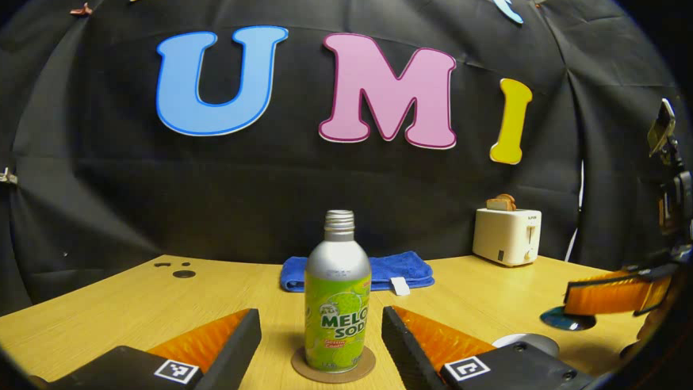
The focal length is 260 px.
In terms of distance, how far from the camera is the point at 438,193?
64.9cm

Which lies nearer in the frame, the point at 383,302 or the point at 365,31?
the point at 383,302

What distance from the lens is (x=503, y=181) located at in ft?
2.292

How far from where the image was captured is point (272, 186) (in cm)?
54.4

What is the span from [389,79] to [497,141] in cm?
39.6

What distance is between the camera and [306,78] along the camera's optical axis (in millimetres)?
524

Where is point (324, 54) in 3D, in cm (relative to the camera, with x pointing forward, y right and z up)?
(52.6, -4.3, 38.6)

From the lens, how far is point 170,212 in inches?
19.59

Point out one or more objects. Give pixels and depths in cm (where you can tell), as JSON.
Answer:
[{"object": "pale wooden table", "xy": [145, 304], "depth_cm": 27.7}, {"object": "round brown coaster", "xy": [333, 373], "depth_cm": 20.4}, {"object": "teacup", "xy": [526, 339]}, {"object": "bottle", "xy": [337, 291], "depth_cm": 20.3}]

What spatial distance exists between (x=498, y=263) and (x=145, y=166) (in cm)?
96.4

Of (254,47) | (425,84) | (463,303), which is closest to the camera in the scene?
(463,303)

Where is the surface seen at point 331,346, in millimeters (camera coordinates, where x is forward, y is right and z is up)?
(205, -11, -165)

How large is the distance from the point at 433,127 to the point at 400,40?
29.0 cm

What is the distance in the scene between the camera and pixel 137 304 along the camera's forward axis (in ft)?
0.881

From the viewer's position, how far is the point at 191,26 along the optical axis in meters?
0.427

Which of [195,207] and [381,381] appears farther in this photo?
[195,207]

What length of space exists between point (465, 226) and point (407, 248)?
7.97 inches

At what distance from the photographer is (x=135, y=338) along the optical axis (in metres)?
0.182
